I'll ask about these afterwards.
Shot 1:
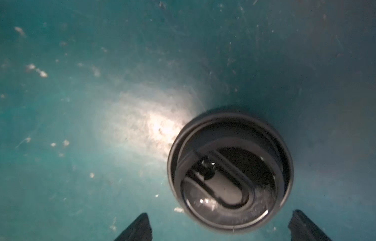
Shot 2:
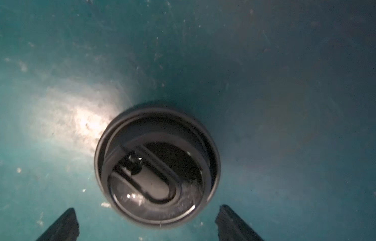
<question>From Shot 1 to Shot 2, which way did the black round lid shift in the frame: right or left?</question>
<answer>Left.</answer>
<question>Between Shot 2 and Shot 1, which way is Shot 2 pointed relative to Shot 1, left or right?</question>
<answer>Right.</answer>
